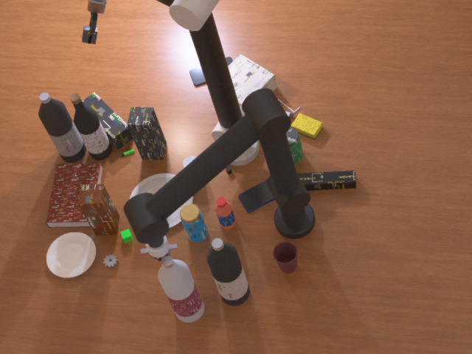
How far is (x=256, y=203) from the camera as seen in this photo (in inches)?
124.29

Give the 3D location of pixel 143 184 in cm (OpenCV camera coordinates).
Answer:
(-29.4, 2.5, 325.2)

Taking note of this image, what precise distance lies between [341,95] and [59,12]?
1.109 meters

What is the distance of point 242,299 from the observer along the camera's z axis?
2.976 m

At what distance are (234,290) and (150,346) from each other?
0.300 meters

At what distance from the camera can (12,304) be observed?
10.214 feet

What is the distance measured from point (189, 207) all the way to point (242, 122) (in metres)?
0.505

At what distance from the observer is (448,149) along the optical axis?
10.370 feet

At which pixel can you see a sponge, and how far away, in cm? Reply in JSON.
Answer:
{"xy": [307, 126], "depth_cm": 325.3}

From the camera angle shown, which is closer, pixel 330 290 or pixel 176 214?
pixel 330 290

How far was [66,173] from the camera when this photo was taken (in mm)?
3295

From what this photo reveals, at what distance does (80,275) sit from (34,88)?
0.773 m

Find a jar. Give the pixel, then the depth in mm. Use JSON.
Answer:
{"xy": [193, 223], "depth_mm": 3027}

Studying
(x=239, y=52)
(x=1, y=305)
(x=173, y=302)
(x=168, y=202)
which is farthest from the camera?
(x=239, y=52)

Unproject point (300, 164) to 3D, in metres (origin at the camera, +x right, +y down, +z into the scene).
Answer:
(0.203, -0.038, 3.215)

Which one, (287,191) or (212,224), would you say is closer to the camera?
(287,191)

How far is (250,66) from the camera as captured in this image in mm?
3361

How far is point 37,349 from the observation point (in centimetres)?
301.9

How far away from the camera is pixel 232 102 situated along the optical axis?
119.03 inches
